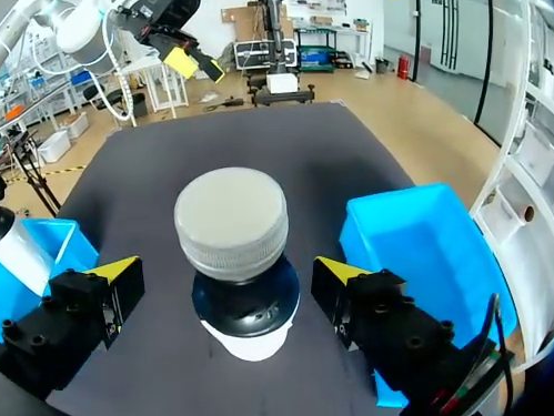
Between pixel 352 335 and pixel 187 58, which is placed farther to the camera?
pixel 187 58

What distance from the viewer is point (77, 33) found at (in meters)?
0.212

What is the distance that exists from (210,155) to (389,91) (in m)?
3.340

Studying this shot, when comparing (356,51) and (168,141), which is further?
(356,51)

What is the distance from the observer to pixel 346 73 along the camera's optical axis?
3.358 m

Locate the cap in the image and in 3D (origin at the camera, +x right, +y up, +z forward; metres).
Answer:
(230,222), at (-0.014, -0.005, 0.072)

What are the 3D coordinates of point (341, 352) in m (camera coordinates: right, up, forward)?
(0.072, -0.150, 0.204)

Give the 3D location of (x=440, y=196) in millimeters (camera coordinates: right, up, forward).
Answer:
(233, 7, 274)

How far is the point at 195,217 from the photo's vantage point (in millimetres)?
74

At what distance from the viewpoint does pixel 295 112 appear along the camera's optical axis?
1.844ft

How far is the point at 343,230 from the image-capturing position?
281mm

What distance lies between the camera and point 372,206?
0.260 metres

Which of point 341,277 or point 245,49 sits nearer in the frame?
point 341,277

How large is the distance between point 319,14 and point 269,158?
438.6 centimetres

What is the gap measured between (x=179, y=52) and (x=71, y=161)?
8.554 ft

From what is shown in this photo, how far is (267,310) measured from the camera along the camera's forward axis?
0.104 meters

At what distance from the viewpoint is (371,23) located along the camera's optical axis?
327.9cm

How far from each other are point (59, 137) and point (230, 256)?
3172 millimetres
